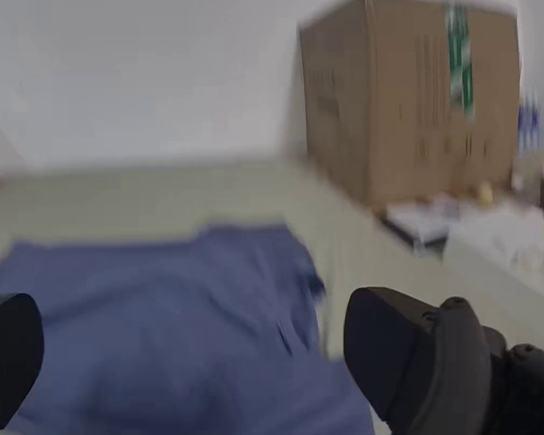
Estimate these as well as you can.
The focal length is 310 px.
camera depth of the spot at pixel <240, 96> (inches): 45.9
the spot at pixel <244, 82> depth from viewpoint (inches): 45.1
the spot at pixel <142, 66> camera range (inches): 40.5
